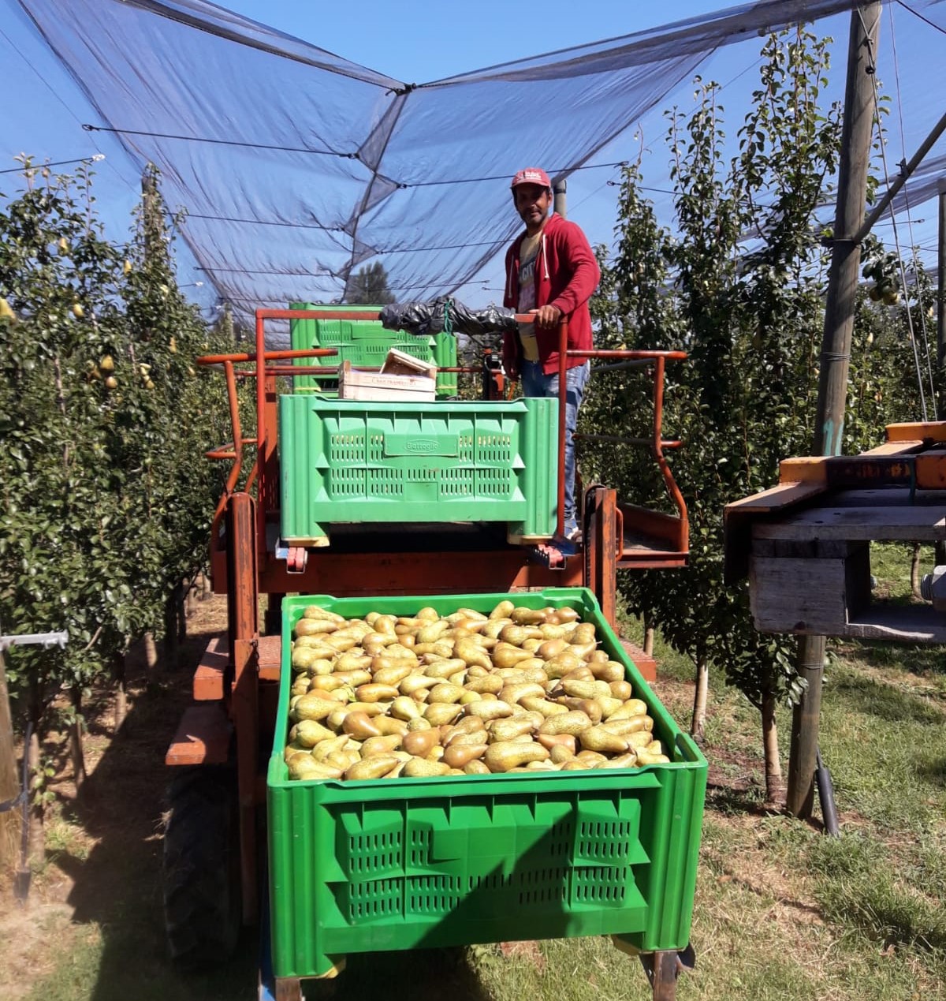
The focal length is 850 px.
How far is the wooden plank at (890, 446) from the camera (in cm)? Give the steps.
Edges: (858, 455), (922, 442)
True size: about 19.3 cm
Size in the image = sqrt((922 - 858)^2 + (455 - 442)^2) = 65 px
Depth = focal length * true size / size in the image = 850 * 19.3 / 65 = 252.4 cm
